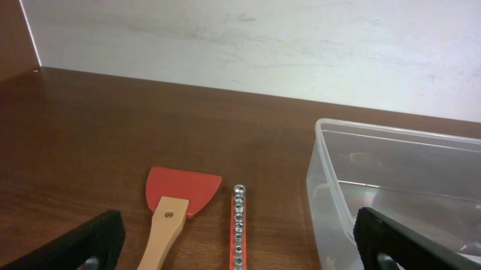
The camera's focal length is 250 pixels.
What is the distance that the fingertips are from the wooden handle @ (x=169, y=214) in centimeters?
20
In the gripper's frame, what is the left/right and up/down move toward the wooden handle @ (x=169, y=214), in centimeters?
left 8, then down 13
